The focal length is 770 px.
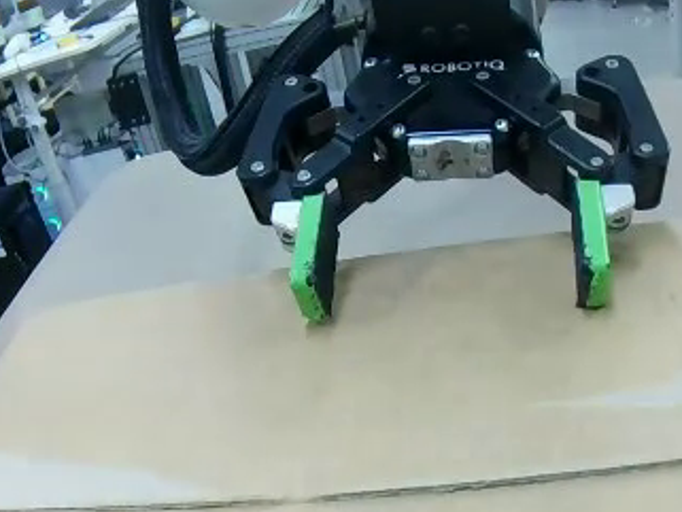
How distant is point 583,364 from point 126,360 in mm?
153

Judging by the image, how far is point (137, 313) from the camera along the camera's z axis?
28.5cm

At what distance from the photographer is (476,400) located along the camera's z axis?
0.677 feet

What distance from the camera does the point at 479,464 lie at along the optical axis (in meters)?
0.185

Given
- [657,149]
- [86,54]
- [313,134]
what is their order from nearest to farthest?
1. [657,149]
2. [313,134]
3. [86,54]

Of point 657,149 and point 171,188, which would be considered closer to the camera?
point 657,149

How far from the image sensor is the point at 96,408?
0.787 feet

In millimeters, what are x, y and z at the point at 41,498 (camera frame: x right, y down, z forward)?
(-90, 68, 206)

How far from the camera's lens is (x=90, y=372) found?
25.8 cm

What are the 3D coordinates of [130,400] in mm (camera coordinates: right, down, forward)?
(-69, 45, 240)

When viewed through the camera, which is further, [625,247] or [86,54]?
[86,54]

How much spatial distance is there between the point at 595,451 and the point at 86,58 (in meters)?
1.949

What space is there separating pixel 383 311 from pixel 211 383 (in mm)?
61

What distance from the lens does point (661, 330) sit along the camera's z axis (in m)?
0.215

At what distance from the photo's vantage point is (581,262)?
0.228 m

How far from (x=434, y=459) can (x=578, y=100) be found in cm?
15.3

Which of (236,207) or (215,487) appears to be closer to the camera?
(215,487)

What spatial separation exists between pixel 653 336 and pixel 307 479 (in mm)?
110

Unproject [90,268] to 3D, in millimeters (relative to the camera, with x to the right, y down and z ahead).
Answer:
(-198, 6, 586)

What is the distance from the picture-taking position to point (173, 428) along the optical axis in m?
0.223

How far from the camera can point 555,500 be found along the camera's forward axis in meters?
0.170

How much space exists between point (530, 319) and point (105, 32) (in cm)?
202.9

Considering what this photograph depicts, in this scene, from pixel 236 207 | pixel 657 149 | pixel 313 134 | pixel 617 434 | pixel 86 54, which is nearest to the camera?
pixel 617 434
